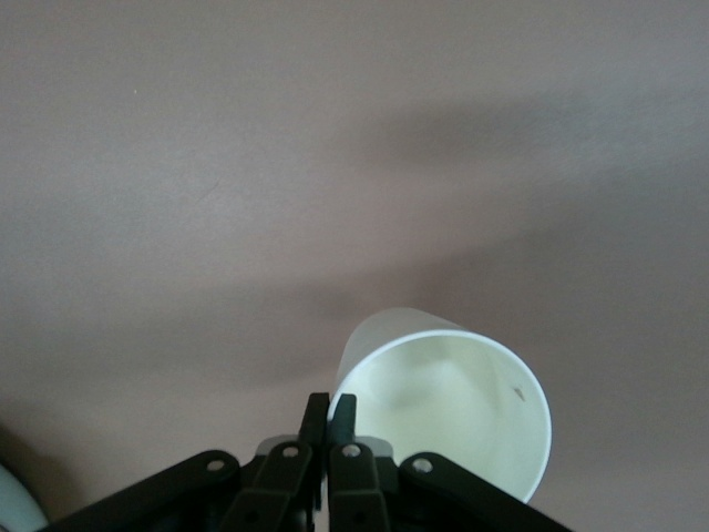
Tell me which of the point at column 305, row 70 and the point at column 688, row 500 sits nearer to the lens.
The point at column 305, row 70
Tell me which of the point at column 627, row 513 and the point at column 197, row 106 sits nearer to the lens.
The point at column 197, row 106
Tell me which of the point at column 661, row 459 and the point at column 34, row 152 sits nearer to the lens.
The point at column 34, row 152
depth from camera for the point at column 663, row 310
~290 mm
So how far is the point at column 627, row 513 from the point at column 661, row 459?
~52 mm
